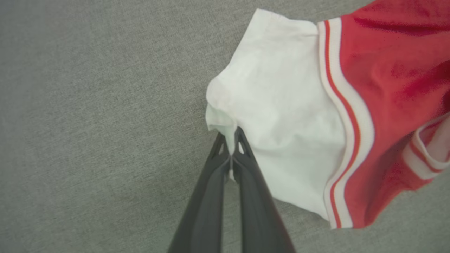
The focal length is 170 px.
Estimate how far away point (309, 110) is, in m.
0.12
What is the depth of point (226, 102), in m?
0.12
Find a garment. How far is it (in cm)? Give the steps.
Location: (378, 55)
Edges: (328, 20), (328, 219)
Size in the image = 219 - 20 = 199 px
True size ~ 15.3 cm
Distance from the camera = focal length * true size / size in the image = 170 * 15.3 / 199 = 13.1 cm
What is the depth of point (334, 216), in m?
0.12
